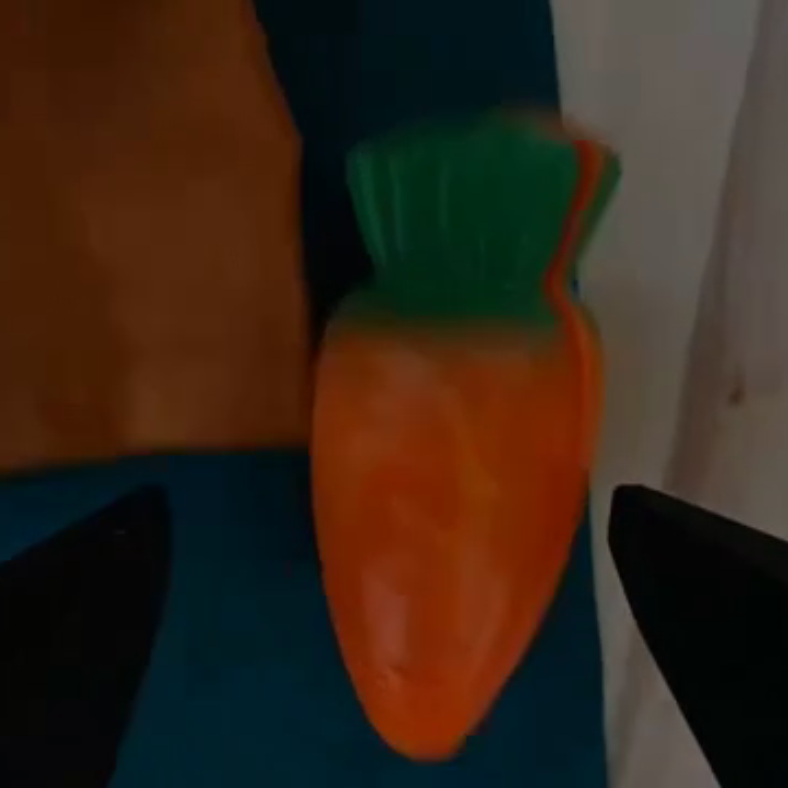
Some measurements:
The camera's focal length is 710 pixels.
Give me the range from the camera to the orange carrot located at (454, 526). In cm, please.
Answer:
9 centimetres
